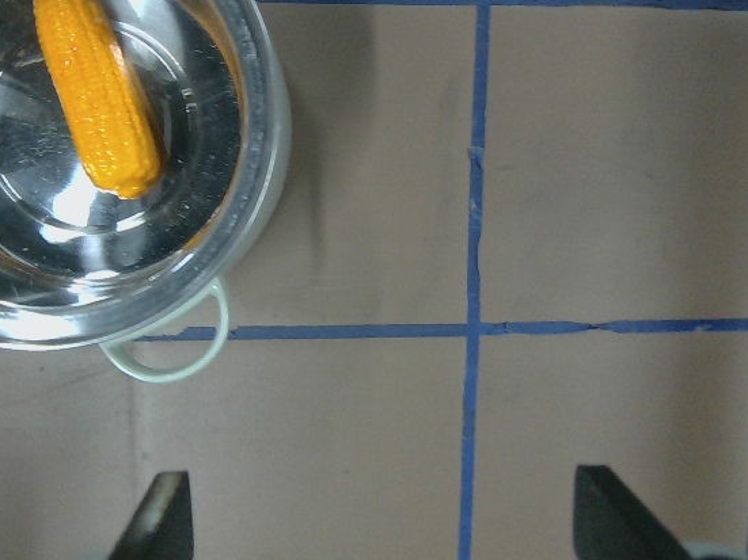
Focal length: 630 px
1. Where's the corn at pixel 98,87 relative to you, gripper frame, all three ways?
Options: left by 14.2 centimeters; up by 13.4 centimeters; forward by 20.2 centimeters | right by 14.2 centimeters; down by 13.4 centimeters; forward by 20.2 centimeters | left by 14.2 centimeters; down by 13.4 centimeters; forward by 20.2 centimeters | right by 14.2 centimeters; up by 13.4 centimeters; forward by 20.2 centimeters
left by 14.2 centimeters; up by 13.4 centimeters; forward by 20.2 centimeters
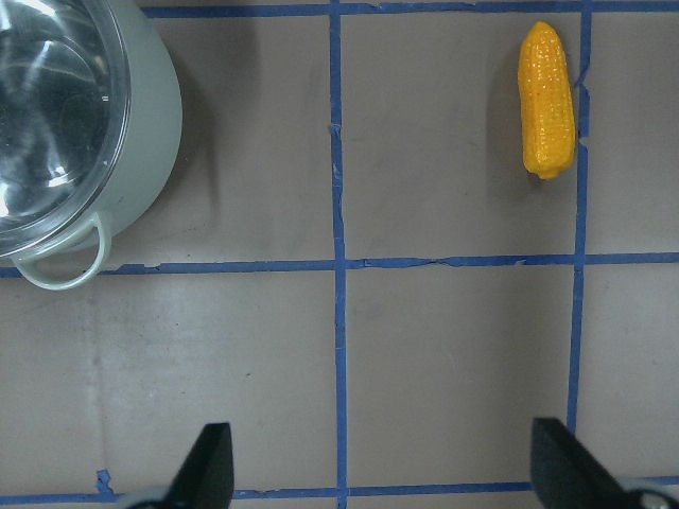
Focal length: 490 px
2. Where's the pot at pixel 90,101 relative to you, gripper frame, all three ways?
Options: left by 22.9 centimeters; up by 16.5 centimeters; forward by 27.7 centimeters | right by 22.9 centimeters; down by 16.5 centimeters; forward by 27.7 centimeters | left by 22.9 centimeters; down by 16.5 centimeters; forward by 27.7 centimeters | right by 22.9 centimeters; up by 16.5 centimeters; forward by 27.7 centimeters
left by 22.9 centimeters; up by 16.5 centimeters; forward by 27.7 centimeters
